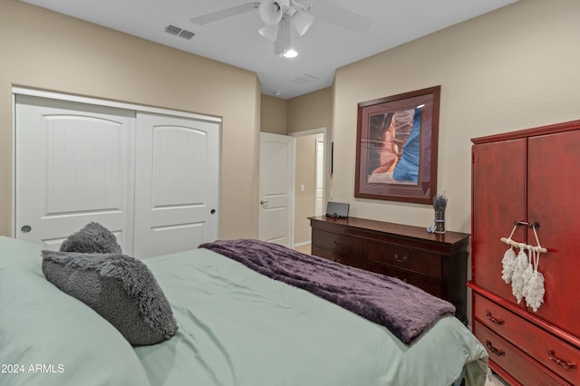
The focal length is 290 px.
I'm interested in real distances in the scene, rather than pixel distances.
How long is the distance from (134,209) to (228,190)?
108 centimetres

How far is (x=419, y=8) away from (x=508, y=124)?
1.18 metres

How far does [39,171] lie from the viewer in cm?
244

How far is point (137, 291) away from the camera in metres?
0.97

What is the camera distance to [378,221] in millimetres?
3137

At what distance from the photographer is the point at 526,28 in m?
2.19

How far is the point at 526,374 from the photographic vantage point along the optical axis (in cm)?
170

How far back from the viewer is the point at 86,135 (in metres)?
2.66

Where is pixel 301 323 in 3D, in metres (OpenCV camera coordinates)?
(0.05, 0.54, 1.19)

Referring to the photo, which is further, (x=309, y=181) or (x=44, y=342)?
(x=309, y=181)

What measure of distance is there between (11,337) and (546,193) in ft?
7.63

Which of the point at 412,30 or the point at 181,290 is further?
the point at 412,30

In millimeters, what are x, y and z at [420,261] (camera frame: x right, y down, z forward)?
(1076, 566, 2369)

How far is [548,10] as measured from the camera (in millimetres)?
2086

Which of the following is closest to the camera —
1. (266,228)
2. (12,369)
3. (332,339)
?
(12,369)

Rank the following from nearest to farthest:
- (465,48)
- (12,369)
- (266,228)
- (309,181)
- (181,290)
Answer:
(12,369) → (181,290) → (465,48) → (266,228) → (309,181)

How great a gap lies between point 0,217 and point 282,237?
341 cm

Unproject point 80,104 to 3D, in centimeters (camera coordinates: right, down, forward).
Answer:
(-193, -81, 263)

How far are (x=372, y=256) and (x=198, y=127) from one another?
2399mm

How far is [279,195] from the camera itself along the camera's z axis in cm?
473

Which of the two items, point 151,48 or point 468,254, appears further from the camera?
point 151,48

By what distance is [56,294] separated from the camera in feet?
2.93

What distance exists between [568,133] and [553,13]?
1.20 m
